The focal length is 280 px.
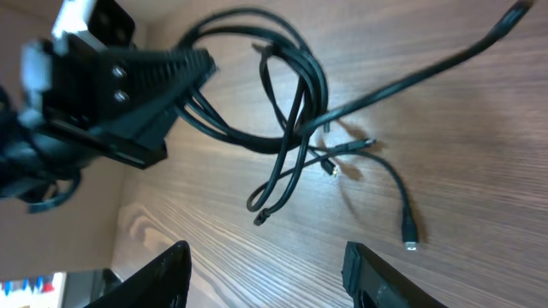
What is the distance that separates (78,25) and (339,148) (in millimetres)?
298

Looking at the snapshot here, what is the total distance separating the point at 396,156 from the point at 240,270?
31.6 cm

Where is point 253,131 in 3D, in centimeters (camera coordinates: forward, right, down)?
(48.9, -3.2, -3.9)

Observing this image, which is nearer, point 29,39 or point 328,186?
point 328,186

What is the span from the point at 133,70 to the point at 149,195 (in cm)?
61.5

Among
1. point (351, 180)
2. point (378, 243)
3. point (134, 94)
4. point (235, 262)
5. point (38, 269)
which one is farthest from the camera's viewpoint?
point (38, 269)

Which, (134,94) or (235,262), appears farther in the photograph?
(235,262)

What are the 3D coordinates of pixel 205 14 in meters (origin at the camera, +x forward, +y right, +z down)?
(0.648, -0.155, -0.327)

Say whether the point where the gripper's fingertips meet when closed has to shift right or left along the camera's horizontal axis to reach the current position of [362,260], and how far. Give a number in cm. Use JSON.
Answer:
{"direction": "right", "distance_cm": 2.6}

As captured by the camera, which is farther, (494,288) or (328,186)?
(328,186)

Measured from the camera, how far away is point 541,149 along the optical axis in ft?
0.778

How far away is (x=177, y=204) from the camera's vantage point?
63.2 centimetres

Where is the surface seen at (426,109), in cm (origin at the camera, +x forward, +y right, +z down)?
(30.2, 17.0, -4.8)

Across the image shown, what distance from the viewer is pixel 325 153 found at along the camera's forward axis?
0.382 m

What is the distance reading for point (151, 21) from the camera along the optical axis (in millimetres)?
860

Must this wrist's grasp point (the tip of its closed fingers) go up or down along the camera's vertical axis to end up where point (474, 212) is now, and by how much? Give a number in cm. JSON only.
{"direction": "down", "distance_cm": 2.2}

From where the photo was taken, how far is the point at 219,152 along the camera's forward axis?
0.546 m

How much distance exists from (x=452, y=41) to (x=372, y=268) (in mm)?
314

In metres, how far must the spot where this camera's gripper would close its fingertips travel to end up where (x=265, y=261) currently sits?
0.366

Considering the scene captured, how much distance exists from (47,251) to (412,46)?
3.146 ft

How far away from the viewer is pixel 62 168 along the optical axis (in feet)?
0.664

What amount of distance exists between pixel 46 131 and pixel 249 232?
350 mm

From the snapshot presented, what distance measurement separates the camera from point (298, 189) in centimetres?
40.6

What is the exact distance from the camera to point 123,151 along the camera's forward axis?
19.9 centimetres

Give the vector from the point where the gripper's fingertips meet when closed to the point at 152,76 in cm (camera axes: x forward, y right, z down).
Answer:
(9.5, -8.1, -8.7)

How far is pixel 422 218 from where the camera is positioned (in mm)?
292

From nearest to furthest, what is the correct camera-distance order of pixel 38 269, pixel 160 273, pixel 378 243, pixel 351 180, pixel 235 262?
pixel 160 273 → pixel 378 243 → pixel 351 180 → pixel 235 262 → pixel 38 269
